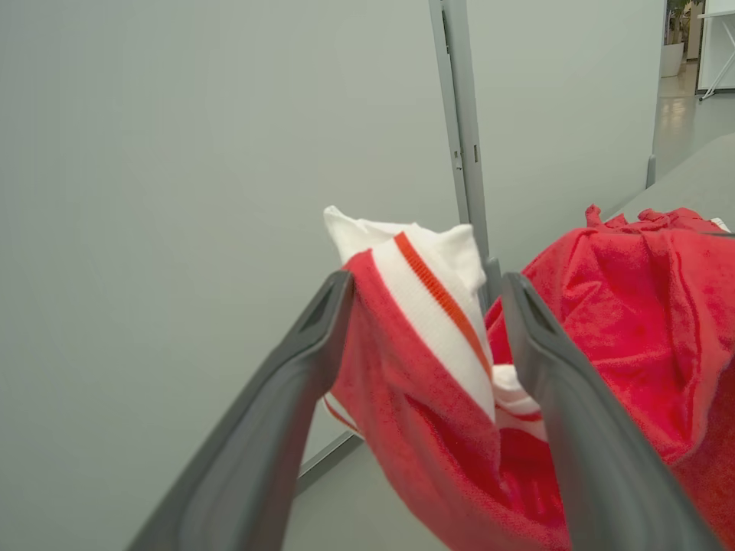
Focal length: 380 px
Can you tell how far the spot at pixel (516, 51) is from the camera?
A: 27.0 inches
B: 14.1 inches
A
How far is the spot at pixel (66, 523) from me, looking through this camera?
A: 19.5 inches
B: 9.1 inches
A
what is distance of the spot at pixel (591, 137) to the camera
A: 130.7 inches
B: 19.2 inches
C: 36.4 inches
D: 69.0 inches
C
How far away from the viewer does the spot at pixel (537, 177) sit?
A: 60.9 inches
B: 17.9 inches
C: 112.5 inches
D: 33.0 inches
D
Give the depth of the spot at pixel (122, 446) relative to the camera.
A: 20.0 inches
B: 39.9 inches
A
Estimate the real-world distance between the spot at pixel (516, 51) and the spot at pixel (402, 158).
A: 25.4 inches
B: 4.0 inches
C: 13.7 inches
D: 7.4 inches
C
